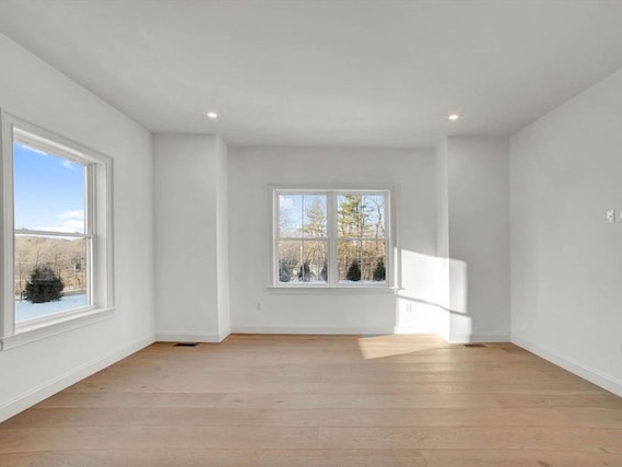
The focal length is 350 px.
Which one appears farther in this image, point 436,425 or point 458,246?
point 458,246

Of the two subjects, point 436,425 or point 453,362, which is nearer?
point 436,425

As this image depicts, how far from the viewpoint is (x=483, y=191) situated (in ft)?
15.0

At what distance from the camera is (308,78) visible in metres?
3.05

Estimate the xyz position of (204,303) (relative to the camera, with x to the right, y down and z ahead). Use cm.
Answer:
(-136, 90, 464)

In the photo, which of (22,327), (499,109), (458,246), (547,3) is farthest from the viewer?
(458,246)

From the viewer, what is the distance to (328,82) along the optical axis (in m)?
3.12

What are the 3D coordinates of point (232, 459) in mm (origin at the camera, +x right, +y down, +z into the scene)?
(-460, 1331, 2106)

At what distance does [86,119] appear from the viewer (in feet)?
11.4

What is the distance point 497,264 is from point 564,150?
1.62 m

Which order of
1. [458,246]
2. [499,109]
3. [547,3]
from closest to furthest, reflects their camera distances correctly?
[547,3]
[499,109]
[458,246]

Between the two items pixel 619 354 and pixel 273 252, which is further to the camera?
pixel 273 252

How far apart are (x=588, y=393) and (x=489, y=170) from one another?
108 inches

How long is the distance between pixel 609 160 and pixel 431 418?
104 inches

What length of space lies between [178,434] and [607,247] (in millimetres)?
3723

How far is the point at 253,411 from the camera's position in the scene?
2.69 metres

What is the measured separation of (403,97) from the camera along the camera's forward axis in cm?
342

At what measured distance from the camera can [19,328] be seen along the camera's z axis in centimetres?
278

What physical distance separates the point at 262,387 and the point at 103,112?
3.15 metres

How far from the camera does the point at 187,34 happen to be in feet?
8.12

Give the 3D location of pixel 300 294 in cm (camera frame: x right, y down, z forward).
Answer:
(-15, 88, 508)

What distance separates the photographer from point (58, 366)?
10.2 ft

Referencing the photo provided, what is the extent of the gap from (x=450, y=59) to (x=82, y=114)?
3306 millimetres
